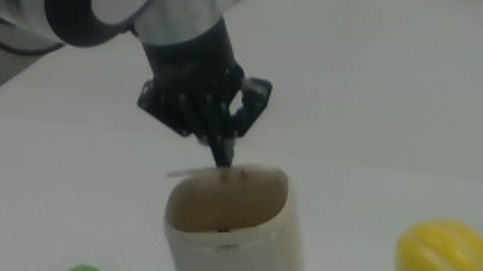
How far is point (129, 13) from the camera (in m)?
0.834
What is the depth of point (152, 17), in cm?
90.8
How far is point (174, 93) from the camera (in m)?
1.018
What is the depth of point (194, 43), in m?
0.943
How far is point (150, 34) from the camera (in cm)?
92.4
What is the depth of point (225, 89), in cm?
100.3
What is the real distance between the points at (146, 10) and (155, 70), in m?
0.081
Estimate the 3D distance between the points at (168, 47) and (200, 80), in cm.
4.2
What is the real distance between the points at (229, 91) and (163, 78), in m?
0.063
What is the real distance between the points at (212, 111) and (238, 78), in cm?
4.0
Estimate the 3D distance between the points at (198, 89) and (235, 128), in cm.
5.4
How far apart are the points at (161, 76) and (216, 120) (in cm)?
7.7
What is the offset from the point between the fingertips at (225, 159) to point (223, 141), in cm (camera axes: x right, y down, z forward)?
0.1, -1.6, -3.0
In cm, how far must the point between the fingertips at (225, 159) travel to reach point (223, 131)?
5.3
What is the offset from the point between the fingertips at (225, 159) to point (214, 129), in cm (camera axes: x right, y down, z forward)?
-0.6, -2.5, -4.7
